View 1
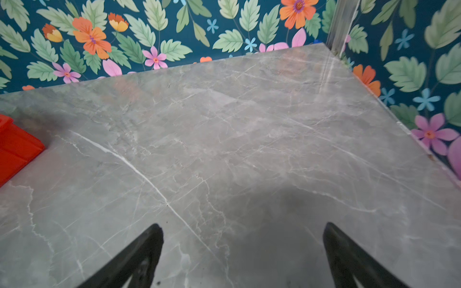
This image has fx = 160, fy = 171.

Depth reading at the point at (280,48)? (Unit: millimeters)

424 millimeters

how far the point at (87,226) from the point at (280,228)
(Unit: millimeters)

222 millimeters

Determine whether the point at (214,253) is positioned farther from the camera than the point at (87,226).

No

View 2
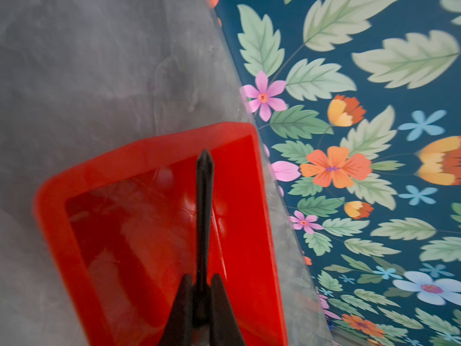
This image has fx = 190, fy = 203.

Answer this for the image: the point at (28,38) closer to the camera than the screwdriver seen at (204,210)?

No

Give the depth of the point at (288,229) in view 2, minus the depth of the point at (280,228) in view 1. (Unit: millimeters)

195 millimeters

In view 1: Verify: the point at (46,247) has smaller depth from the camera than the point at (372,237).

No

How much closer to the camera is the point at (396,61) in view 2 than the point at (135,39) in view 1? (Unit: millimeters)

189 millimeters

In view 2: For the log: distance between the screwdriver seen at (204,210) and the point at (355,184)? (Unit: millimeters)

286 millimeters

